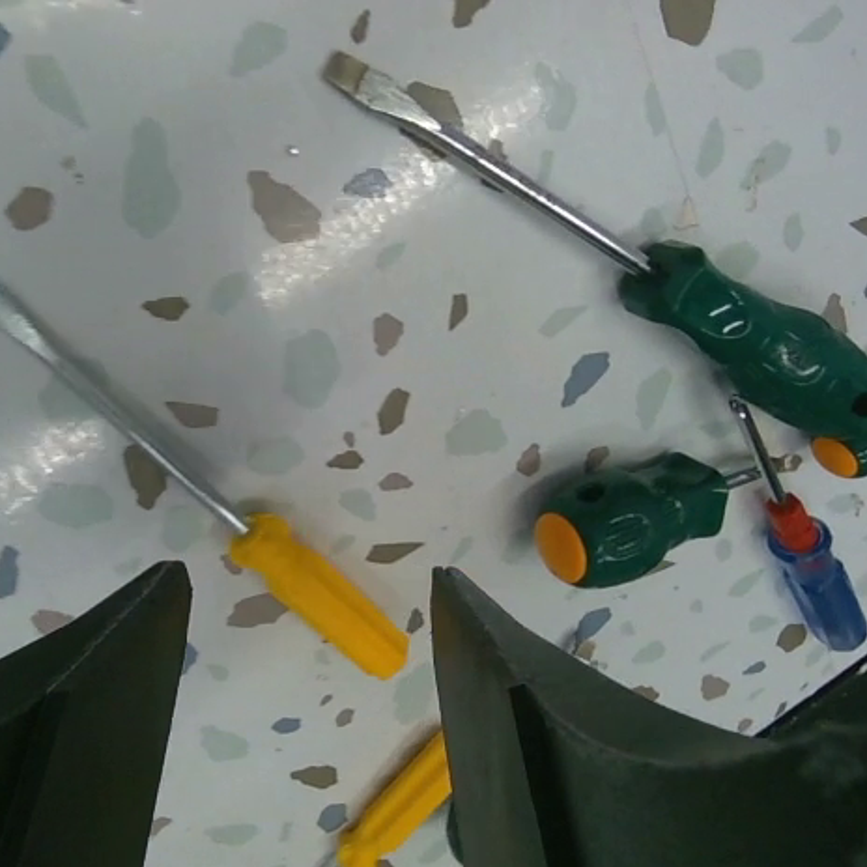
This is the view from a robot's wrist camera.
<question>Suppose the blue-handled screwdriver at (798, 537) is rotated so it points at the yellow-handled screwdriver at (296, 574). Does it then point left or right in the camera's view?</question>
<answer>left</answer>
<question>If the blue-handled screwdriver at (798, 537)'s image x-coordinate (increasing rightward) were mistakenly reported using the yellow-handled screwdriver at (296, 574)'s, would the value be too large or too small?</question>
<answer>too small</answer>
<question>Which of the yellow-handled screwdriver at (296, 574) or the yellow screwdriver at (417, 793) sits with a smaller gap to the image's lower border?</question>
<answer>the yellow screwdriver</answer>
